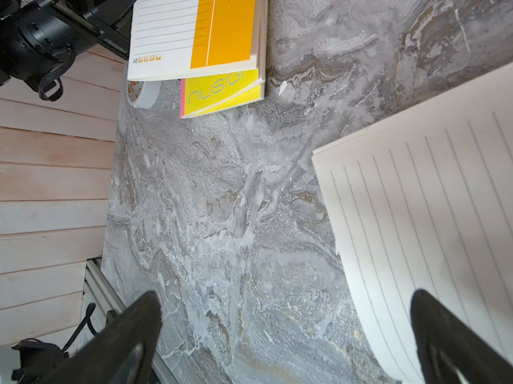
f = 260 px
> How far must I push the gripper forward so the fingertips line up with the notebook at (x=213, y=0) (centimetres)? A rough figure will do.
21 cm
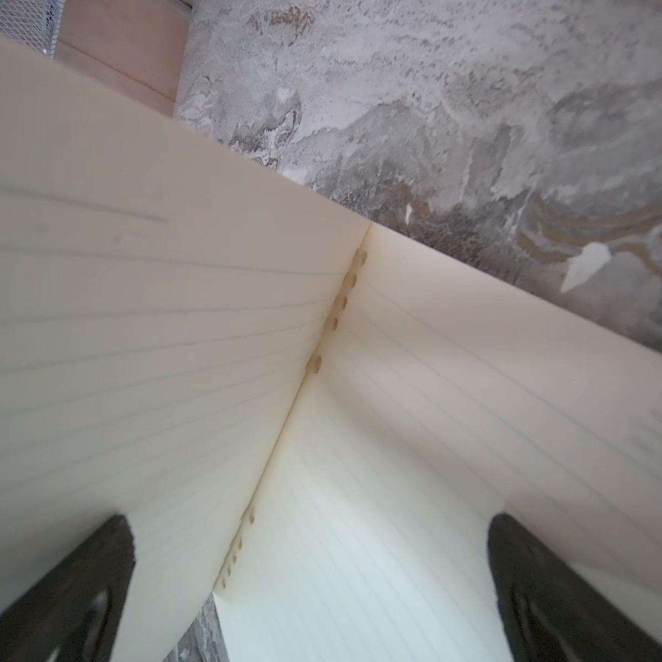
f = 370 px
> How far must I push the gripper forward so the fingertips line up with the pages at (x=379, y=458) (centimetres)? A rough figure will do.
3 cm
